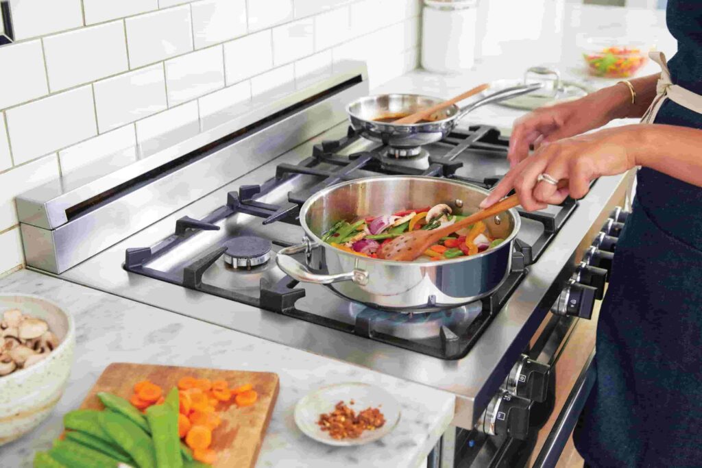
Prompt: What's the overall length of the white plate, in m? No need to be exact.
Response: 0.1 m or so.

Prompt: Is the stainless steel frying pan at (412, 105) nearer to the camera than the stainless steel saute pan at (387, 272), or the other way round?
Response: The closer one is the stainless steel saute pan.

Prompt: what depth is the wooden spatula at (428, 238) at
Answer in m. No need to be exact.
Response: Depth: 1.6 m.

